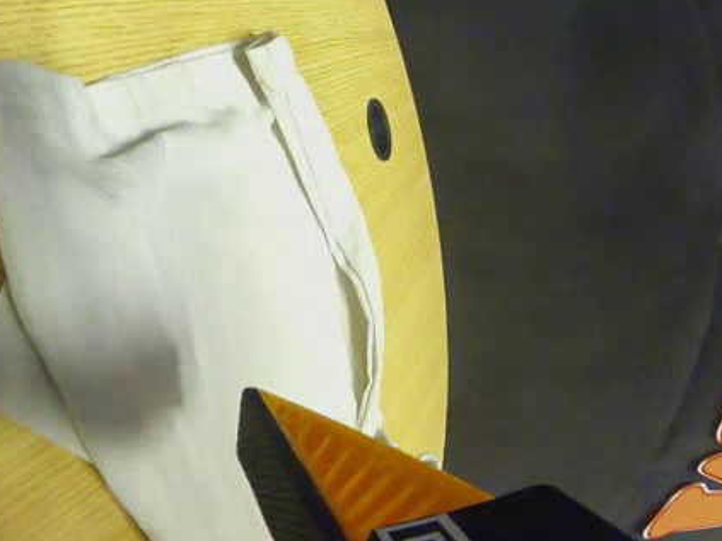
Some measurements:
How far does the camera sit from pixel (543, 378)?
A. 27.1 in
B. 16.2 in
A

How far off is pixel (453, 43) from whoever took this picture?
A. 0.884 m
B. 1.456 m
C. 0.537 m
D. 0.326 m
C

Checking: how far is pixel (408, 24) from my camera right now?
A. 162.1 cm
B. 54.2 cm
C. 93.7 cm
B

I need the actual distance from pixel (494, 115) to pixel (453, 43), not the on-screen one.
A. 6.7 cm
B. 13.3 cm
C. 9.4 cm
C

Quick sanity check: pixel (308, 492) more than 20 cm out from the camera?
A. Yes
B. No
B

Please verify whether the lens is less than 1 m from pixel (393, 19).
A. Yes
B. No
A

